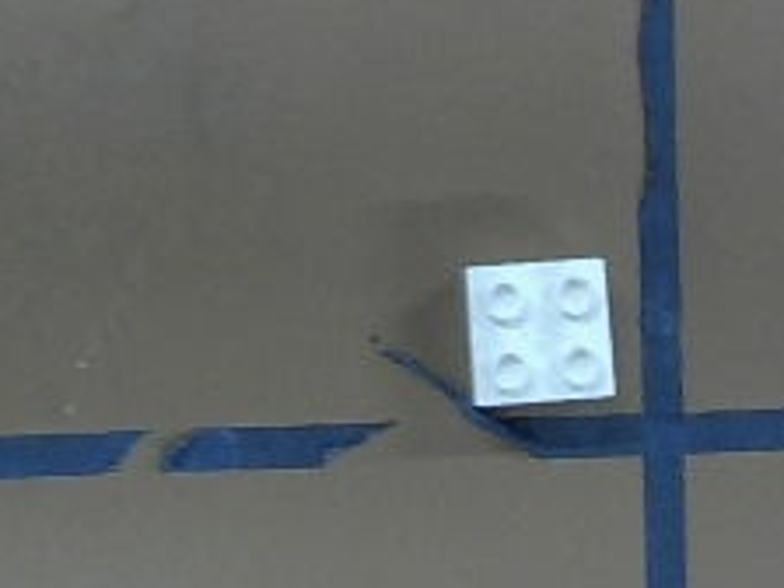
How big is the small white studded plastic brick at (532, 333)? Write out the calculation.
Physical size ≈ 3.1 cm
Edges: (469, 338), (609, 327)
Size in pixels = √((609 - 469)² + (338 - 327)²) = 140 px
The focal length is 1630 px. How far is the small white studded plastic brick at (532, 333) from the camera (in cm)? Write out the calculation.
Depth = focal length × physical size / size in pixels = 1630 × 3.1 / 140 = 36.1 cm
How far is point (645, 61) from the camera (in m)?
0.391
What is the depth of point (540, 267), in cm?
36.5
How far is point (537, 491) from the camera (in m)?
0.386
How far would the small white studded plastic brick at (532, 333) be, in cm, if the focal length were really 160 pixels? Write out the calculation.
Depth = focal length × physical size / size in pixels = 160 × 3.1 / 140 = 3.5 cm
